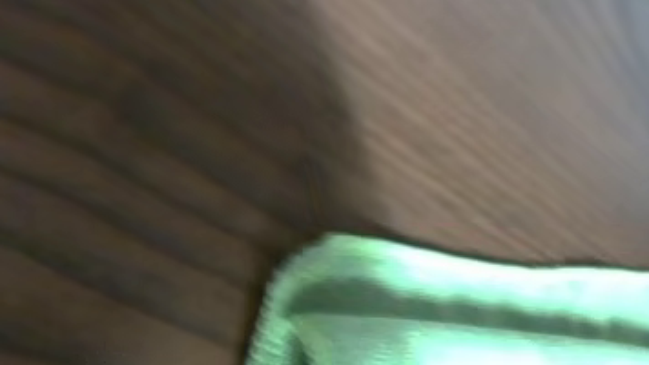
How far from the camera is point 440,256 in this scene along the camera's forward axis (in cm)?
18.8

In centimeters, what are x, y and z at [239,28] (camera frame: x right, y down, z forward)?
(-2.0, -3.8, 15.2)

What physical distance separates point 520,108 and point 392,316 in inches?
4.26

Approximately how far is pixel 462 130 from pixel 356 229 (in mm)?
60

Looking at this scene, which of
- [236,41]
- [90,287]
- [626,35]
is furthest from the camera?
[626,35]

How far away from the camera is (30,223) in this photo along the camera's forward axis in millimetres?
121

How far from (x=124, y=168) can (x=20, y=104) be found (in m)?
0.022

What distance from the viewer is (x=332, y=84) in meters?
0.169

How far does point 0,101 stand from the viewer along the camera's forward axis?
4.74 inches

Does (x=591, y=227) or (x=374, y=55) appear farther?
(x=591, y=227)

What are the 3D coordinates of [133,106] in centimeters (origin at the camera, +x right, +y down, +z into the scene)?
(-4.0, -1.6, 13.5)

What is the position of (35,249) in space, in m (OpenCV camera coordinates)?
(-0.054, 0.013, 0.122)

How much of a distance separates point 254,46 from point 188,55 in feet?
0.059

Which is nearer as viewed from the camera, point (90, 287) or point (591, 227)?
point (90, 287)

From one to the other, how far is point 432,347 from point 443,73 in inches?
3.62

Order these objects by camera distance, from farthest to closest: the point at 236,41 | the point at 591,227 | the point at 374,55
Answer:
1. the point at 591,227
2. the point at 374,55
3. the point at 236,41

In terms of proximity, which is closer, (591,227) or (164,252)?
(164,252)

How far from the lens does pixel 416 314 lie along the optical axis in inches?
6.97

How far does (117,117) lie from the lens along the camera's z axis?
13.3 cm

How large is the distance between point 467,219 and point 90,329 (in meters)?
0.124

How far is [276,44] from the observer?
0.159m

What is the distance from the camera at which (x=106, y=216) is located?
13.0cm

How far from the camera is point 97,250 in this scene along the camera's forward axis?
128mm
